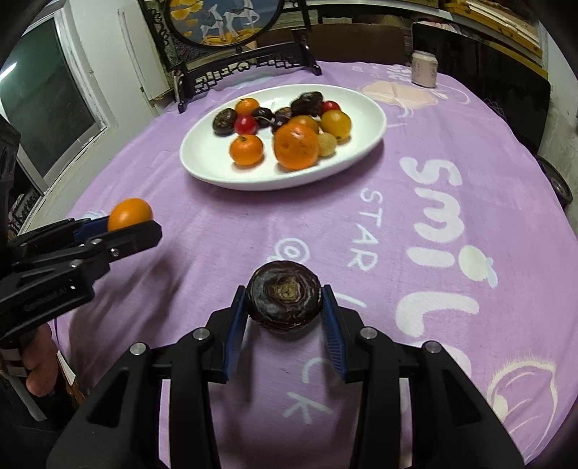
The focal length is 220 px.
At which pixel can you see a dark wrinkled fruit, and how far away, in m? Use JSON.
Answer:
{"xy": [283, 296], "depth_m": 0.106}

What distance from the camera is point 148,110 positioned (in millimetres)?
1101

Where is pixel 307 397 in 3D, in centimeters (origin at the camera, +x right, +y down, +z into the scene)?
(1.2, 9.4, 10.3)

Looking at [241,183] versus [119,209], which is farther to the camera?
[241,183]

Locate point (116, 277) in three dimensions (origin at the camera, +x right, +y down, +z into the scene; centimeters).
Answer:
(-17.9, 4.4, 18.1)

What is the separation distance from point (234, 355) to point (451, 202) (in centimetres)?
21.0

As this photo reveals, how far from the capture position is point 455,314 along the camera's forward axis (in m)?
0.11

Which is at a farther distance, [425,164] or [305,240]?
[425,164]

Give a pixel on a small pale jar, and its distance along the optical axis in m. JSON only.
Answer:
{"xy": [425, 69], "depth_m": 0.320}

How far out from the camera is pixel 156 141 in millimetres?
371

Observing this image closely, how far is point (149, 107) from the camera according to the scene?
3.611 ft

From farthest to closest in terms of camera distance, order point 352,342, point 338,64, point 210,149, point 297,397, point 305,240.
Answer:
point 338,64 > point 210,149 > point 305,240 > point 297,397 > point 352,342

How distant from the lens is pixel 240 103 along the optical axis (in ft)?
0.91

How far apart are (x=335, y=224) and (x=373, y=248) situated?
3.7 cm

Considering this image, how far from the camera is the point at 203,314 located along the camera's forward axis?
147 millimetres

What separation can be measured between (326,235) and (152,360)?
5.67 inches

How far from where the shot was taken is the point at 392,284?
0.452 feet

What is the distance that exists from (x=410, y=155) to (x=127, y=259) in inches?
13.11

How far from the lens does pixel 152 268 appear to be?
0.18 metres
